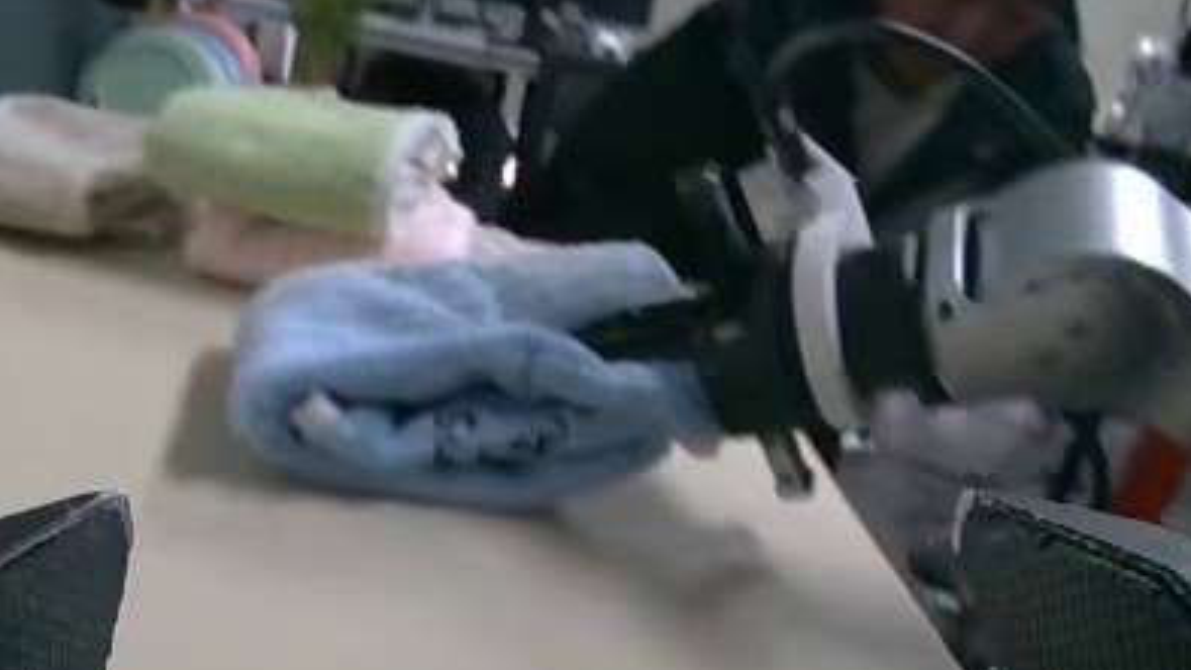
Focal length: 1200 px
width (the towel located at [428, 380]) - 15.0 cm
